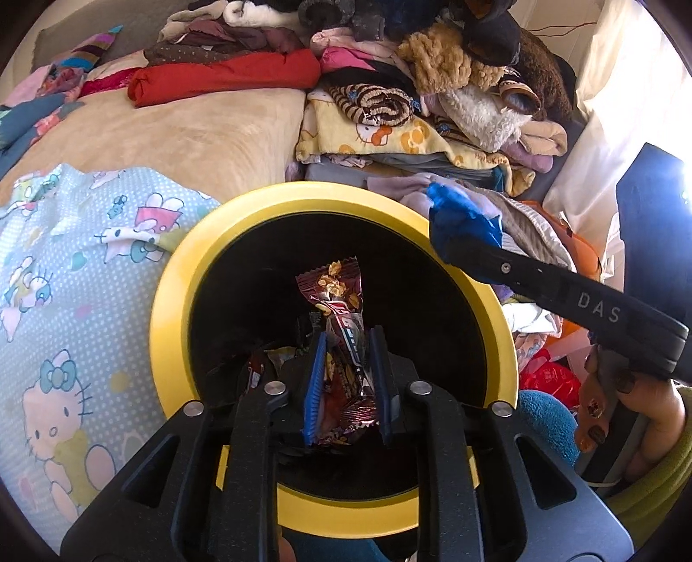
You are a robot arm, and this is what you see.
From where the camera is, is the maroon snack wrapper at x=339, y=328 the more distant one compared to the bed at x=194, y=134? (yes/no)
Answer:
no
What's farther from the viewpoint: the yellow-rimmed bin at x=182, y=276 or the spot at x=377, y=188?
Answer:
I'd go with the spot at x=377, y=188.
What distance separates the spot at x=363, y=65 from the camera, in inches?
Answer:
I'd estimate 21.8in.
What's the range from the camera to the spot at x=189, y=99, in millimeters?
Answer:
That's 433mm.
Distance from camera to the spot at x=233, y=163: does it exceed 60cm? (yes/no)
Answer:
no
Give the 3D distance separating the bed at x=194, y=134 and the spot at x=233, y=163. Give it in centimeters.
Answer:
Looks like 11.2cm.
